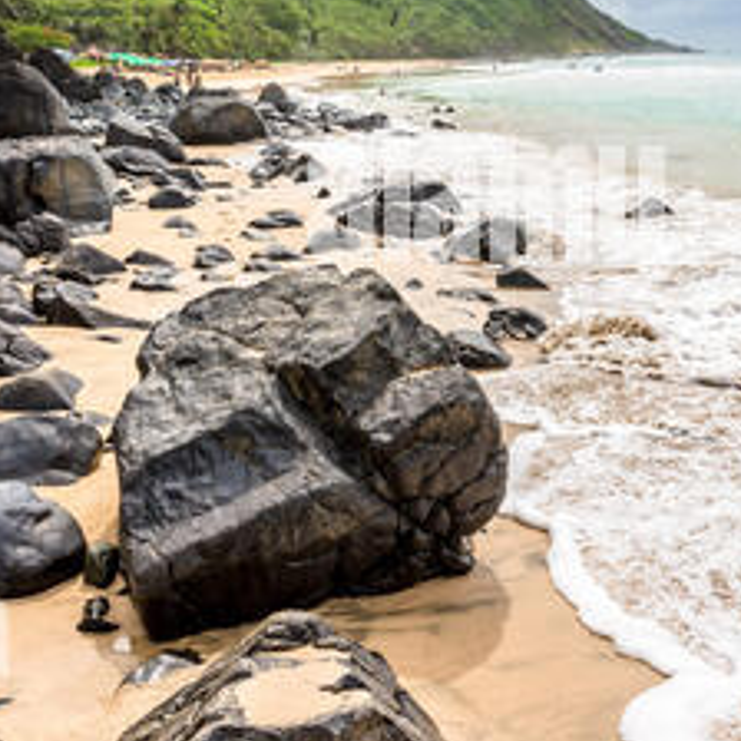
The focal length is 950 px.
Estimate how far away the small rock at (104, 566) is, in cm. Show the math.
Endpoints: (101, 542), (101, 590)
Physical size ≈ 21.5 cm
Size in pixels = 590 - 542 = 48 px
Depth = focal length · physical size / size in pixels = 950 · 21.5 / 48 = 425.5 cm
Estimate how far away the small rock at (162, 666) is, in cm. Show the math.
Endpoints: (121, 681), (200, 653)
Physical size ≈ 32.4 cm
Size in pixels = √((200 - 121)² + (681 - 653)²) = 84 px
Depth = focal length · physical size / size in pixels = 950 · 32.4 / 84 = 366.4 cm
